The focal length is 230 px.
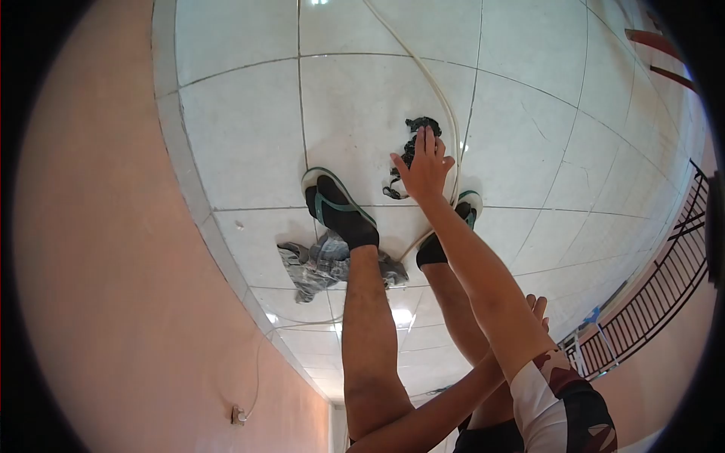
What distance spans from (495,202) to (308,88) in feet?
2.04

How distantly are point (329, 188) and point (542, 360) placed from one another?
54.6cm

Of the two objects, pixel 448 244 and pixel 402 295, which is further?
pixel 402 295

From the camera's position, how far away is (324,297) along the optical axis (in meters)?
0.95

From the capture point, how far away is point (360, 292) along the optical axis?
0.49 meters

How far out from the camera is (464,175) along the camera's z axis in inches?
23.29

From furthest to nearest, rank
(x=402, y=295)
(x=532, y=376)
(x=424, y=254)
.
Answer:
(x=402, y=295), (x=424, y=254), (x=532, y=376)

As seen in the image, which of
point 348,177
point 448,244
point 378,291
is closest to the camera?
point 448,244

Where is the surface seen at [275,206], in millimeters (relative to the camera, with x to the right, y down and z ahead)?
(-268, -67, 631)

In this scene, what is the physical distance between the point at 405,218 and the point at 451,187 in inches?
6.44

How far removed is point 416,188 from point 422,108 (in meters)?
0.19

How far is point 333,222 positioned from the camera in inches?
23.83

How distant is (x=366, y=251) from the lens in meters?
0.57

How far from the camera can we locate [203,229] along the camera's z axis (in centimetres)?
58.1

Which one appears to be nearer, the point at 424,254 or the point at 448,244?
the point at 448,244

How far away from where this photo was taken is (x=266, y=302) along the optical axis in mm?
962

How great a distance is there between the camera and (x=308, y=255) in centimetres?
72.3

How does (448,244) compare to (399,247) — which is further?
(399,247)

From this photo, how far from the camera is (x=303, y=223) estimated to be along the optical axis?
26.73 inches

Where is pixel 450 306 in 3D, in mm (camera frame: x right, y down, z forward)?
(205, 192, 535)

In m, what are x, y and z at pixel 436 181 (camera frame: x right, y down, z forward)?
(0.141, -0.102, 0.467)

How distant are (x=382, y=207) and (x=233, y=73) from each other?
538mm

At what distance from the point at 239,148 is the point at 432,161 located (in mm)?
473
